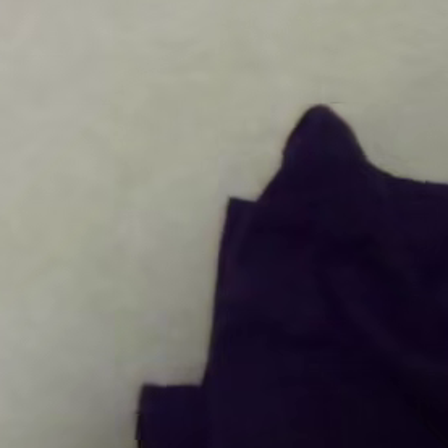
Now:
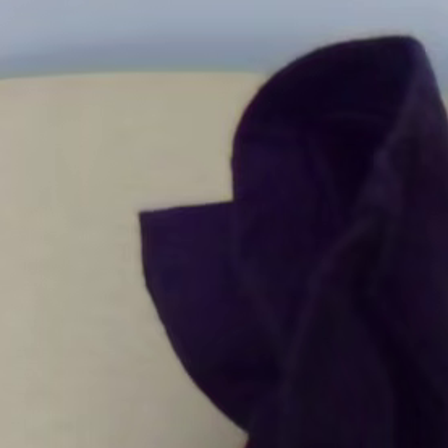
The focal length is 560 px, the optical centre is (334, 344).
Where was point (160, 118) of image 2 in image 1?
out of view
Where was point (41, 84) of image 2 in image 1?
out of view
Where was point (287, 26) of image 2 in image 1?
out of view
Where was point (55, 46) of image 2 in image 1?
out of view
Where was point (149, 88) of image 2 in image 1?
out of view
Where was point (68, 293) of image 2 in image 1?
out of view
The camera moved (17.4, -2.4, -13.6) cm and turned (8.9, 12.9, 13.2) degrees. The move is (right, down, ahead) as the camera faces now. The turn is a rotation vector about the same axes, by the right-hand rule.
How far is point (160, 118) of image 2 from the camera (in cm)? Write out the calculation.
Match in image 1: out of view, so can't triangulate
Estimated depth ~ 36.3 cm
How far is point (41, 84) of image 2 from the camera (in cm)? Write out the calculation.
Match in image 1: out of view, so can't triangulate
Estimated depth ~ 34.5 cm
